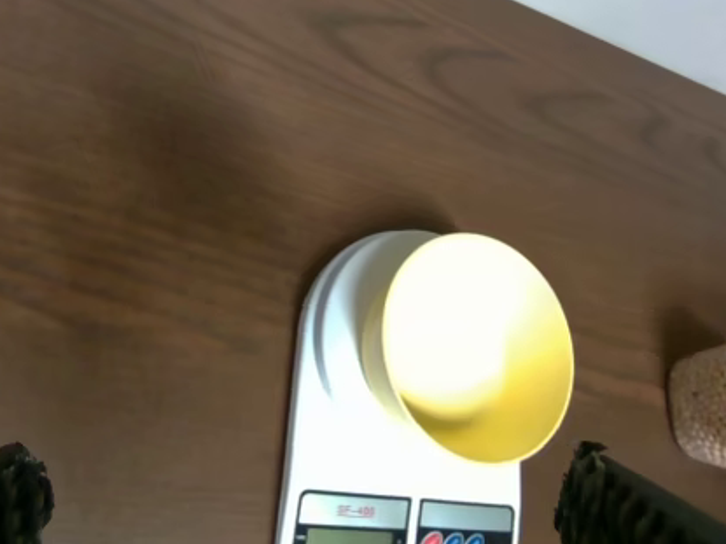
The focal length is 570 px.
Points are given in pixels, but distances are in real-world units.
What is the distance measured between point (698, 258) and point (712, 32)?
0.21 metres

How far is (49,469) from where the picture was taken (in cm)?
25.6

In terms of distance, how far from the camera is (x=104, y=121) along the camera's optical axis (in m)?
0.32

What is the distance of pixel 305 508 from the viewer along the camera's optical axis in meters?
0.29

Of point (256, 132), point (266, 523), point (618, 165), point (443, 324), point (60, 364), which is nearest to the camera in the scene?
point (60, 364)

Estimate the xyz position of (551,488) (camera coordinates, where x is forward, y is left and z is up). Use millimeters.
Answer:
(395, -127, -148)

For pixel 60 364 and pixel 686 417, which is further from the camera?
pixel 686 417

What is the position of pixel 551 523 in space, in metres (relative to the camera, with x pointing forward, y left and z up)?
(0.386, -0.125, -0.168)

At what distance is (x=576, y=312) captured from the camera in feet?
1.48

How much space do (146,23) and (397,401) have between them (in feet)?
0.91

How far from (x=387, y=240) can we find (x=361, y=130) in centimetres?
10.1

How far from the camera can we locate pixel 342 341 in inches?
12.08

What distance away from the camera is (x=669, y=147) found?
1.892 ft

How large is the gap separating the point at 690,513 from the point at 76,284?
285mm

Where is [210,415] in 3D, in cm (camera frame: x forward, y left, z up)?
(30.0, 8.3, -7.8)

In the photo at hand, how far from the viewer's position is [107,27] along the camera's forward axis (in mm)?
335

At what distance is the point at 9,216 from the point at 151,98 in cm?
10.9

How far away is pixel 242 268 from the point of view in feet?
1.09

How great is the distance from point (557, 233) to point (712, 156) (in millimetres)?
259

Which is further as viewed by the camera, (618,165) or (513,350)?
(618,165)

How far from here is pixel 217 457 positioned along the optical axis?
29.6cm

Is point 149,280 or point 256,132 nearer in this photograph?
point 149,280

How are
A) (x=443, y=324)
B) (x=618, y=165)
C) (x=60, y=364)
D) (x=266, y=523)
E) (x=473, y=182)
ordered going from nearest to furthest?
(x=60, y=364)
(x=266, y=523)
(x=443, y=324)
(x=473, y=182)
(x=618, y=165)
